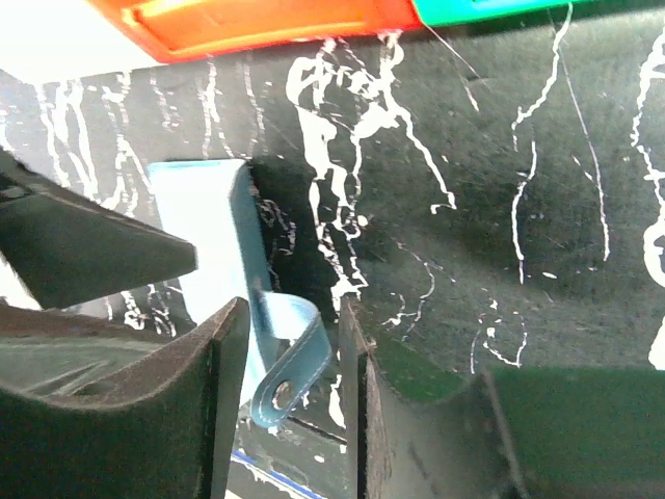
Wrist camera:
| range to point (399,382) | 77 mm. |
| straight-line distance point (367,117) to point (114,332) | 125 mm. |
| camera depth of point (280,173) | 222 mm. |
